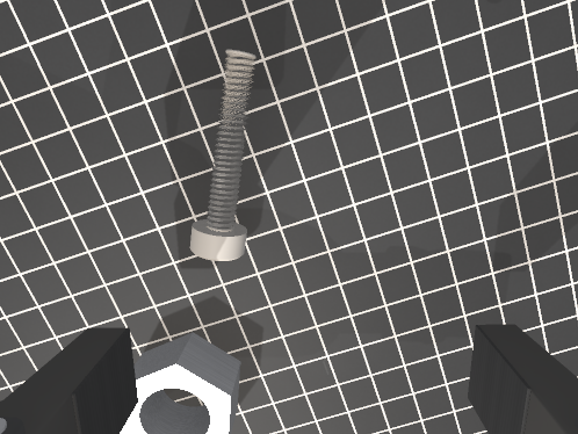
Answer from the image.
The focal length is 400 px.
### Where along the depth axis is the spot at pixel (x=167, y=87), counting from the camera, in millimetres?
112

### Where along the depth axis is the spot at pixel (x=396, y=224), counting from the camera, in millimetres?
119

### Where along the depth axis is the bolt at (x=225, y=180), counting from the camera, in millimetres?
108

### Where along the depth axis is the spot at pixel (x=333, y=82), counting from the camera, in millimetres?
110

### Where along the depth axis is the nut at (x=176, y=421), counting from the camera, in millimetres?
132

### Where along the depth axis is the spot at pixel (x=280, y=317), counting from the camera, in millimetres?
129

